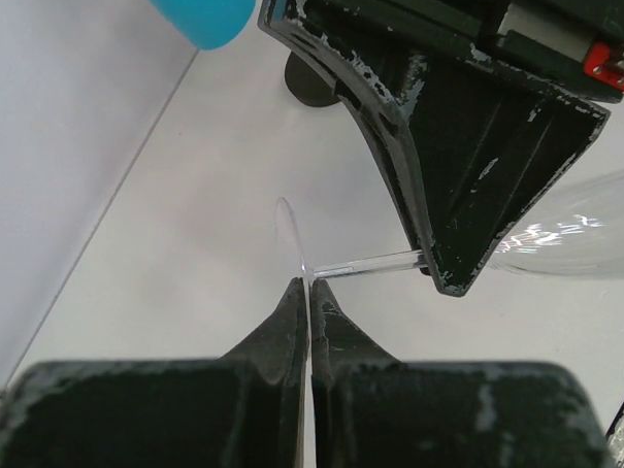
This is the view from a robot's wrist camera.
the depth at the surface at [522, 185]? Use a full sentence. The range from the camera to the surface at [522, 185] is 5.2 in.
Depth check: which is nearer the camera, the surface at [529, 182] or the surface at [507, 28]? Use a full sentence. Of the surface at [529, 182] and the surface at [507, 28], nearest the camera position is the surface at [507, 28].
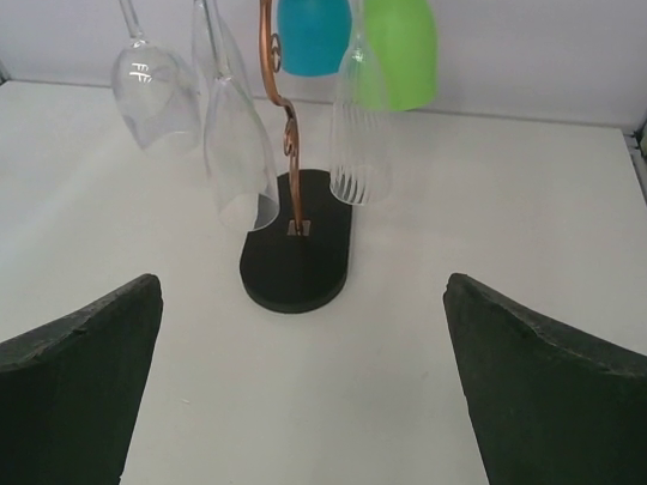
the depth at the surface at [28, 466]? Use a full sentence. The range from the camera to the surface at [28, 466] is 3.0 in.
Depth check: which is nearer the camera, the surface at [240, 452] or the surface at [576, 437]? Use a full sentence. Of the surface at [240, 452] and the surface at [576, 437], nearest the camera position is the surface at [576, 437].
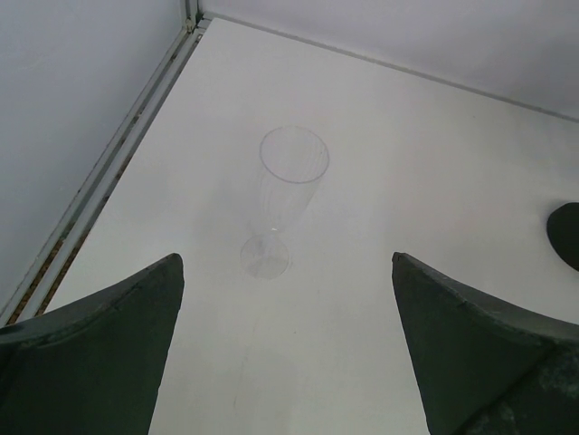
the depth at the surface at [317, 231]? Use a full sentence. The range from the camera to the surface at [317, 231] is 18.8 in.
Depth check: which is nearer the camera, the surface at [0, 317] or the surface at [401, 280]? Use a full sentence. Of the surface at [0, 317] and the surface at [401, 280], nearest the camera position is the surface at [401, 280].
